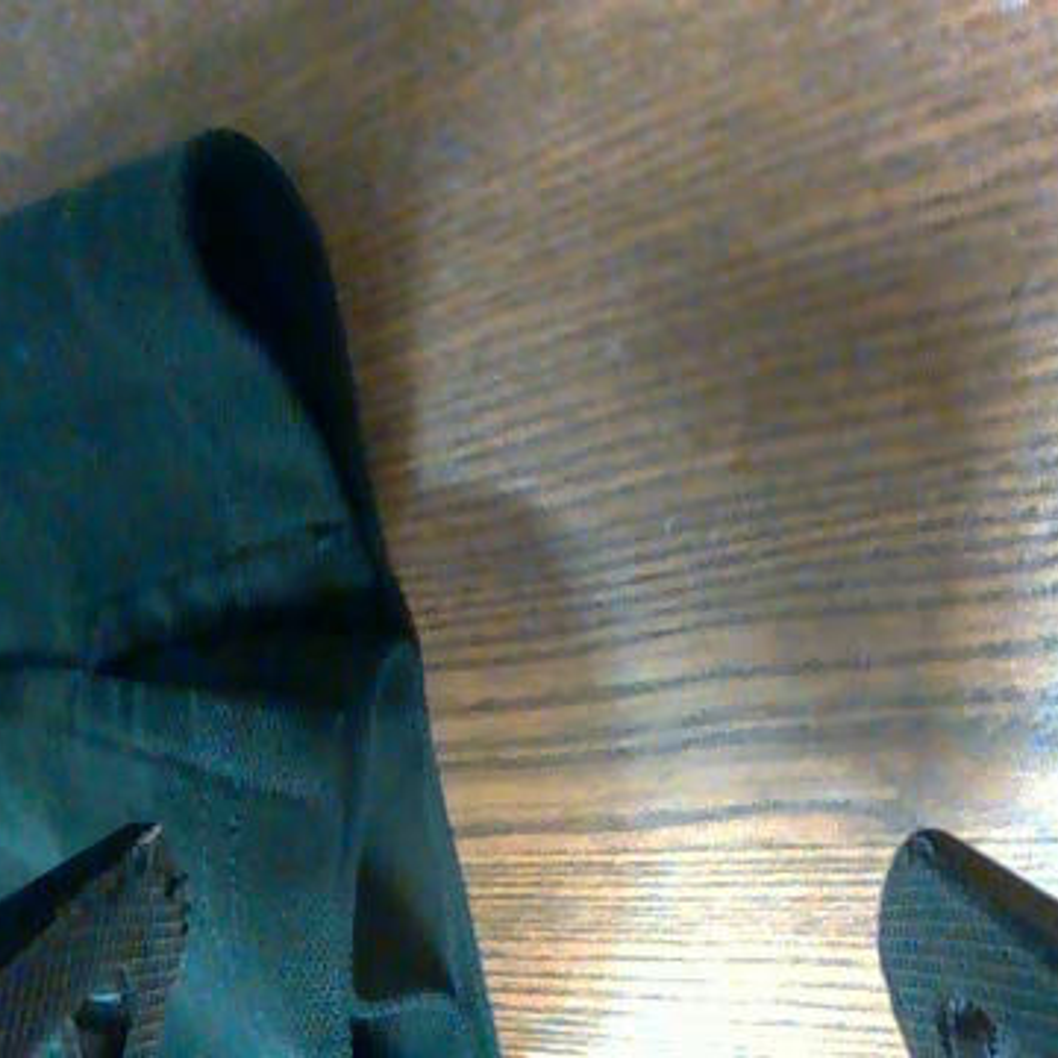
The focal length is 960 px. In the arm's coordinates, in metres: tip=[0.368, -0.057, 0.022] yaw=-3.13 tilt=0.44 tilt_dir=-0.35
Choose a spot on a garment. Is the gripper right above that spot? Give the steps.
Garment: at (7, 618)
Going straight down, the gripper lands at: (633, 736)
Gap right in the picture ≈ -0.107 m
Gap up in the picture ≈ 0.001 m
Picture right, in the arm's axes = (cos(yaw), sin(yaw)) = (cos(-3.13), sin(-3.13)) = (-1.000, -0.012)
Picture up, in the arm's axes = (-sin(yaw), cos(yaw)) = (0.012, -1.000)
Move = gap right × picture right + gap up × picture up = -0.107 × (-1.000, -0.012) + 0.001 × (0.012, -1.000) = (0.107, 0.000) m
Goal = tip + move = (0.368, -0.057) + (0.107, 0.000) = (0.475, -0.057) m
Distance to move = √(0.107² + 0.000²) = 0.107 m
Lined up (within 0.02 m)? 0.107 ≥ 0.02, so no
